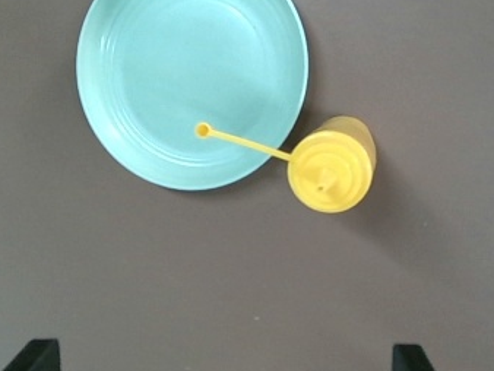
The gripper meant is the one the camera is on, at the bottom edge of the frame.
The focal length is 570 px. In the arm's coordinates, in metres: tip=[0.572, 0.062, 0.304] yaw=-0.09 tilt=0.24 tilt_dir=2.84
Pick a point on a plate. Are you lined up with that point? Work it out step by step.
Plate: at (192, 38)
Where the gripper would land: (337, 197)
Gap right in the image ≈ -0.120 m
Gap up in the image ≈ 0.132 m
Image right, in the arm's axes = (cos(yaw), sin(yaw)) = (cos(-0.09), sin(-0.09)) = (0.996, -0.090)
Image up, in the arm's axes = (-sin(yaw), cos(yaw)) = (0.090, 0.996)
Move = gap right · image right + gap up · image up = -0.120 · (0.996, -0.090) + 0.132 · (0.090, 0.996) = (-0.108, 0.142) m
New position = tip + move = (0.572, 0.062) + (-0.108, 0.142) = (0.464, 0.204) m
Distance to move = √((-0.108)² + 0.142²) = 0.178 m
Lined up (within 0.02 m)? 0.178 ≥ 0.02, so no
